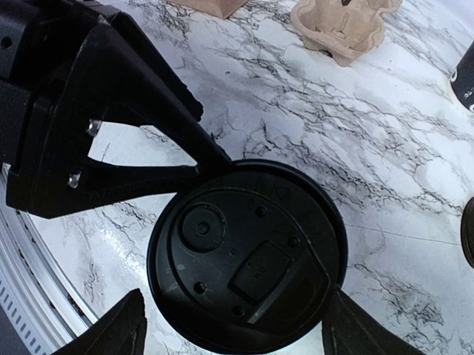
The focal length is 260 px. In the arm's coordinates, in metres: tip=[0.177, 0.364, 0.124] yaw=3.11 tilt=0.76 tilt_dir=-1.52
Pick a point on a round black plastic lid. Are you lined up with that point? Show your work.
Round black plastic lid: pixel (247, 260)
Going straight down, the gripper lands at: (233, 304)
Offset right in the picture ≈ 0.006 m
Offset up in the picture ≈ 0.018 m
Picture right, in the arm's axes = (cos(yaw), sin(yaw)) = (cos(3.11), sin(3.11)) = (-1.000, 0.032)
Picture up, in the arm's axes = (-sin(yaw), cos(yaw)) = (-0.032, -1.000)
Move = offset right · picture right + offset up · picture up = 0.006 · (-1.000, 0.032) + 0.018 · (-0.032, -1.000) = (-0.007, -0.018) m
New position = tip + move = (0.177, 0.364) + (-0.007, -0.018) = (0.170, 0.346) m
Length of the move = √((-0.007)² + (-0.018)²) = 0.019 m
Lined up (within 0.02 m)? 0.019 < 0.02, so yes
